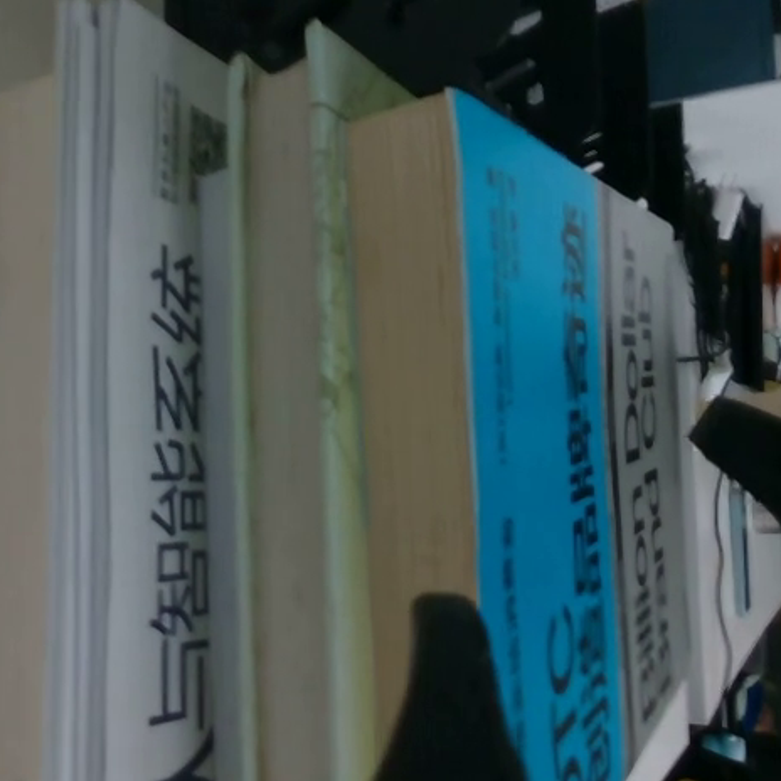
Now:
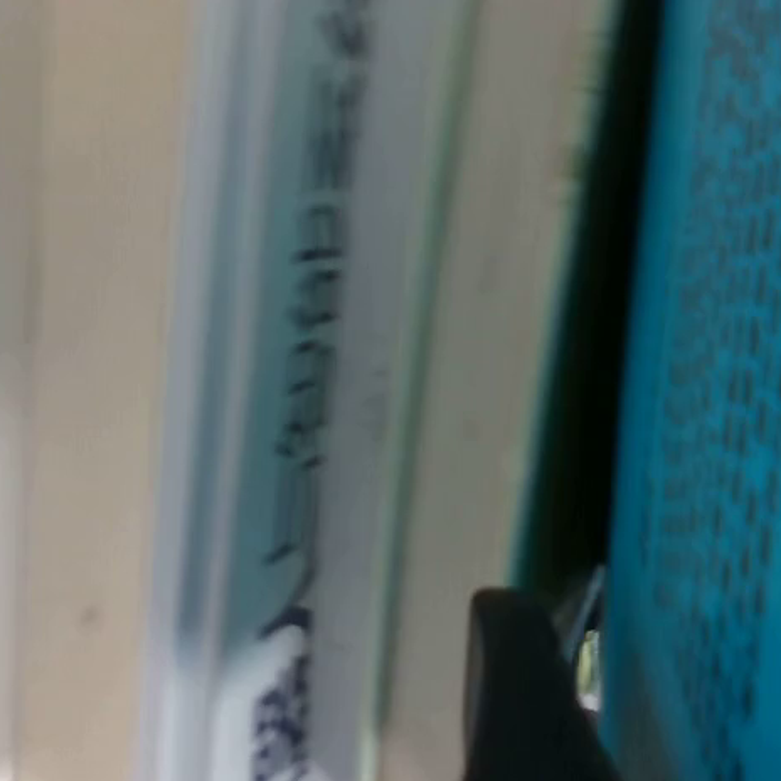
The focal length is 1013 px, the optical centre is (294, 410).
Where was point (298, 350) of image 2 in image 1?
[170, 549]
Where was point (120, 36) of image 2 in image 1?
[32, 343]
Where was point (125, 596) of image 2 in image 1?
[40, 757]
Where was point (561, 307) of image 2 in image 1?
[345, 492]
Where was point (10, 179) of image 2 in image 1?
out of view
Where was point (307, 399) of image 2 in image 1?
[184, 589]
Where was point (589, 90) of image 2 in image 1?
[334, 341]
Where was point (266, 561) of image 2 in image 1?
[154, 722]
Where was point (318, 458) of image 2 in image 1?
[200, 642]
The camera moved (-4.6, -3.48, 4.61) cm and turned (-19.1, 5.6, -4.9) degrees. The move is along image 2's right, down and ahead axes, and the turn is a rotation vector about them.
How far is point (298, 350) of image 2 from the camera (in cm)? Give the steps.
Match in image 1: (170, 549)
Lens distortion: small
Corrected for the turn = (170, 549) rotated by (19.1, -5.6, 4.9) degrees = (68, 191)
Disparity in x = 68 − 298 = -230 px
Pixels from centre = 68 − 294 = -226 px
Depth = (focal length × move right − pixels from centre × move ahead) / disparity = (1013 × (-4.6) − (-226) × 4.61) / (-230) = (-4659.8 − (-1041.86)) / (-230) = -3617.94 / (-230) = 15.7 cm
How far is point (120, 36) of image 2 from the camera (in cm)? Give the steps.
Match in image 1: (32, 343)
Lens distortion: small
Corrected for the turn = (32, 343) rotated by (19.1, -5.6, 4.9) degrees = (-83, -57)
Disparity in x = -83 − 120 = -203 px
Pixels from centre = -83 − 294 = -377 px
Depth = (focal length × move right − pixels from centre × move ahead) / disparity = (1013 × (-4.6) − (-377) × 4.61) / (-203) = (-4659.8 − (-1737.97)) / (-203) = -2921.83 / (-203) = 14.4 cm
